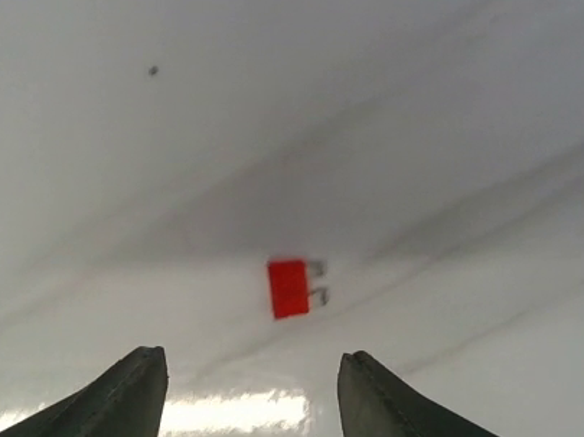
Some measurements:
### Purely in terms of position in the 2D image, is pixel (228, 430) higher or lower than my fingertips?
Lower.

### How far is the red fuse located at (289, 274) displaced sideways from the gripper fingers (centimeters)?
Right by 1.4 cm.

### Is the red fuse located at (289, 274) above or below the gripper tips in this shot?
Above.

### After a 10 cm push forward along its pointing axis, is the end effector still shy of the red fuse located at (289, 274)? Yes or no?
No.

